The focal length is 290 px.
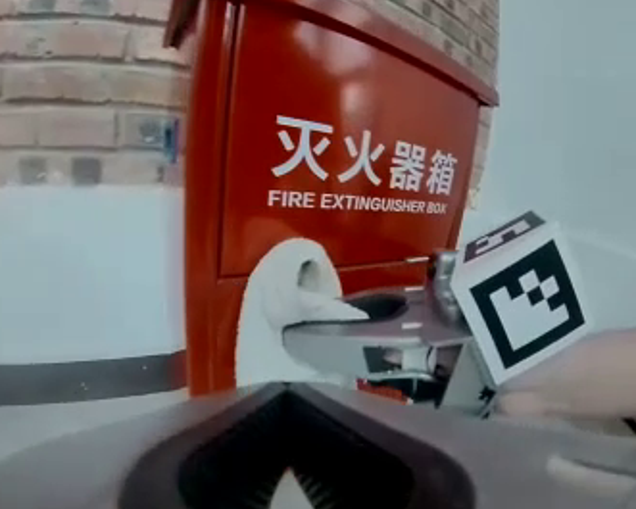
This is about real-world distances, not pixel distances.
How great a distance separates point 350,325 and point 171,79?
0.402m

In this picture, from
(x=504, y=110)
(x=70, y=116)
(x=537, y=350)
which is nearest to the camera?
(x=537, y=350)

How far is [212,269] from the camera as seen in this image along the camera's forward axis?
197 mm

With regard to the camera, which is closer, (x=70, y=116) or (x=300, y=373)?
(x=300, y=373)

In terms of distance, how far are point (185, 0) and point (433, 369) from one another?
0.966 feet

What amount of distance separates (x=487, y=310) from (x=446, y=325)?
0.094ft

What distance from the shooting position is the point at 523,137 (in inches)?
28.19

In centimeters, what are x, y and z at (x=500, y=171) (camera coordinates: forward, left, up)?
(78.1, -54.6, 23.8)

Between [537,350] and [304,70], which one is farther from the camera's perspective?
[304,70]

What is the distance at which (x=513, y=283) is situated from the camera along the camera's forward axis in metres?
0.135

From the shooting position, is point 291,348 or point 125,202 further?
point 125,202

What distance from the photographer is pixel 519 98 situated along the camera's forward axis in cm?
70.2

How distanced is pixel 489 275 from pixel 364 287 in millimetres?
160

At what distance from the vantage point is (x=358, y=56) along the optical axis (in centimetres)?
20.1

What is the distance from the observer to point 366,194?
0.251 meters

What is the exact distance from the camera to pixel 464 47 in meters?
0.623

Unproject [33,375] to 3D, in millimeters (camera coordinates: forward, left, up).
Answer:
(304, 426, -195)

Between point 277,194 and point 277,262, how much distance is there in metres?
0.051

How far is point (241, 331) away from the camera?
8.57 inches

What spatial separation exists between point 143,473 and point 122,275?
0.408m

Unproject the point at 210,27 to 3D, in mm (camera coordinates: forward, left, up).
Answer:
(141, 63, 140)

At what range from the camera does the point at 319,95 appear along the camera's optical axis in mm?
195

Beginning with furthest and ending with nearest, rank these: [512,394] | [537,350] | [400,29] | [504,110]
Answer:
[504,110] > [400,29] > [512,394] > [537,350]
